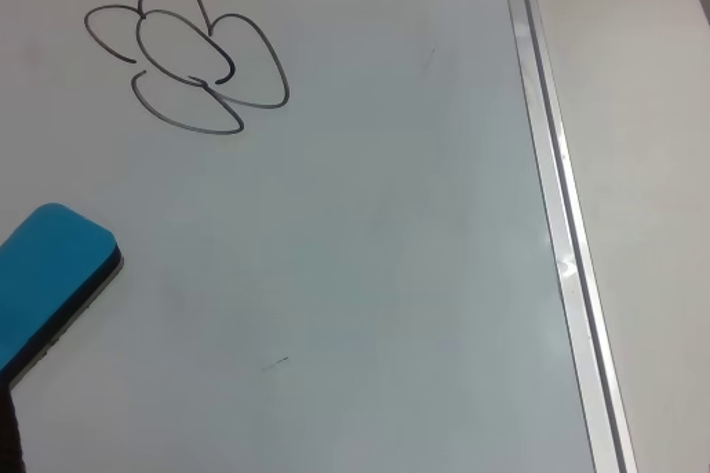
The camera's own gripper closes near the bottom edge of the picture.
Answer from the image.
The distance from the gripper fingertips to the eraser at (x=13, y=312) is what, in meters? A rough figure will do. 0.33 meters
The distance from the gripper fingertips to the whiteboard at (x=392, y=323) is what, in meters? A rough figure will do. 0.31 meters
